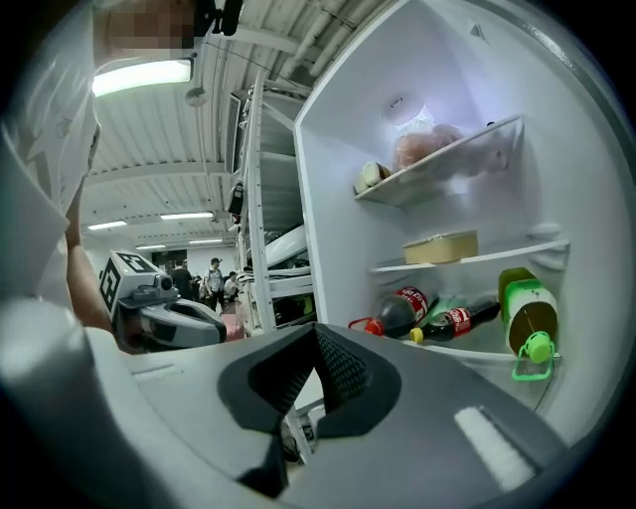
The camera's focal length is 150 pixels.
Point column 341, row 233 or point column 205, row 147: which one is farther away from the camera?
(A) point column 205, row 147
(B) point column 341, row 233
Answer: (A) point column 205, row 147
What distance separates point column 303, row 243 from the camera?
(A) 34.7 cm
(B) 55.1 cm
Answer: (B) 55.1 cm
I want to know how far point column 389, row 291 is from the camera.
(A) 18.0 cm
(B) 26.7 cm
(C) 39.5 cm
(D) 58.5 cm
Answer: (C) 39.5 cm
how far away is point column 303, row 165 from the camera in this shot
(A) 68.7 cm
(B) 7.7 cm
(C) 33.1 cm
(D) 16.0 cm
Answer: (C) 33.1 cm
